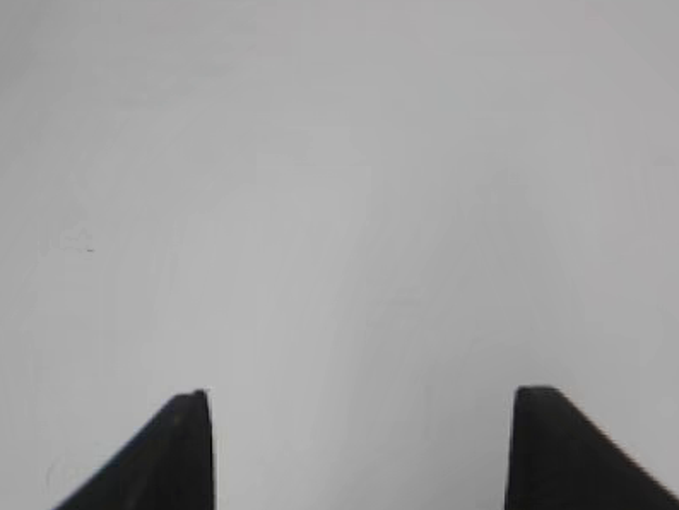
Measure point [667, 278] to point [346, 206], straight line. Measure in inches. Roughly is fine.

6 in

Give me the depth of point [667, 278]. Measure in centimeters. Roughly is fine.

40 cm

